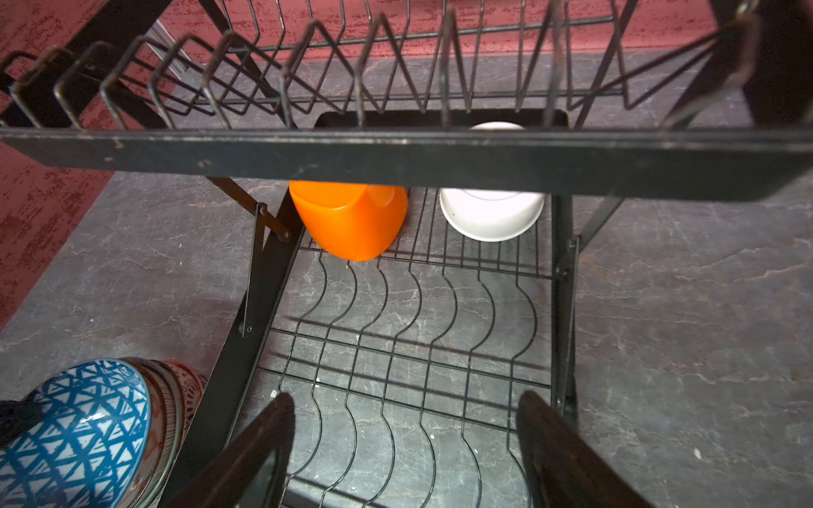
Tell me whether the plain white bowl @ column 492, row 216 is left or right of the end effector.
1) right 2) left
=> 1
Give the fingertip-relative position of the blue-patterned bowl @ column 72, row 462, gripper frame.
1) right by 8.8 in, up by 4.7 in, forward by 1.9 in 2) left by 8.8 in, down by 4.7 in, forward by 1.9 in 3) right by 8.8 in, down by 4.7 in, forward by 1.9 in 4) left by 8.8 in, up by 4.7 in, forward by 1.9 in
=> 2
how far is the plain white bowl @ column 492, row 216 in front of gripper along the direction its pointing
1) 19.9 in 2) 11.8 in 3) 7.0 in 4) 33.6 in
=> 3
